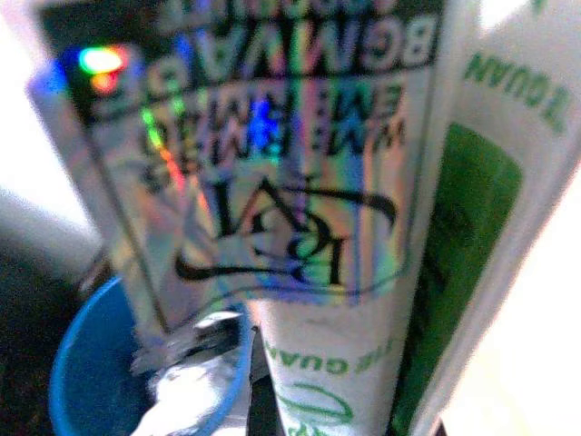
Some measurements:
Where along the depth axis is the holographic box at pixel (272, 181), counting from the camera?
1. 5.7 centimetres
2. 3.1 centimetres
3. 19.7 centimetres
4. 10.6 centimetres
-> 1. 5.7 centimetres
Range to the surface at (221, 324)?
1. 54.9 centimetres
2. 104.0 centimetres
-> 1. 54.9 centimetres
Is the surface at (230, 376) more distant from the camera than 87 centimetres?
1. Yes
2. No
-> 2. No
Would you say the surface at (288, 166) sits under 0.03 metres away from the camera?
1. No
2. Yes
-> 1. No
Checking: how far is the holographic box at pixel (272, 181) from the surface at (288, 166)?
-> 0.3 centimetres
